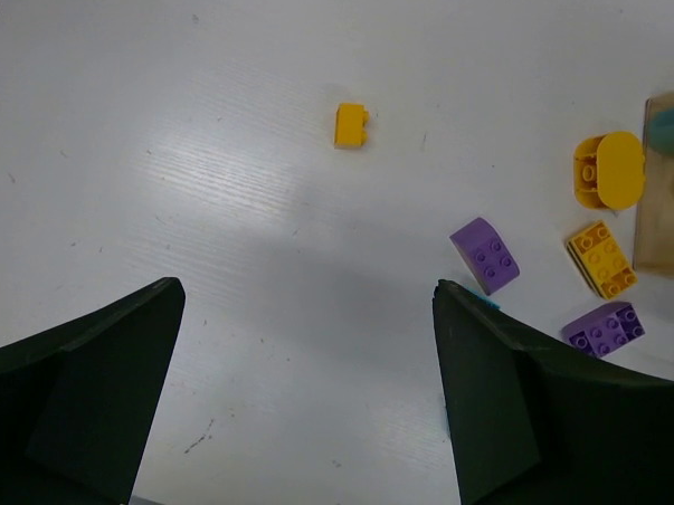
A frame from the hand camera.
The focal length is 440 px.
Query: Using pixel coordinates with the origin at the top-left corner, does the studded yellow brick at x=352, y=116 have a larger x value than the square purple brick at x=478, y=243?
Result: no
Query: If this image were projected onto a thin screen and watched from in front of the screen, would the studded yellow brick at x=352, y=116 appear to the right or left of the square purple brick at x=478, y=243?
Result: left
